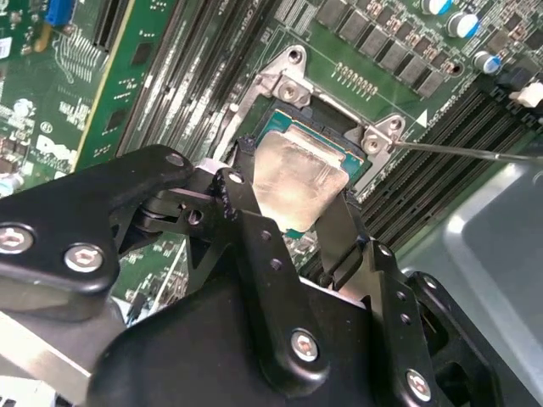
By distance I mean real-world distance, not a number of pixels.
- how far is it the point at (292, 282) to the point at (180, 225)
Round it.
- 4 centimeters
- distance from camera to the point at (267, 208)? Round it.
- 15 centimeters
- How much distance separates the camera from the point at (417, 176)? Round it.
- 17 centimeters
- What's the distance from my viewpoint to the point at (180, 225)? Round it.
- 10 centimeters
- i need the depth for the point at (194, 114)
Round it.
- 15 centimeters
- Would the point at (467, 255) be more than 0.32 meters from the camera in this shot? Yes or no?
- No
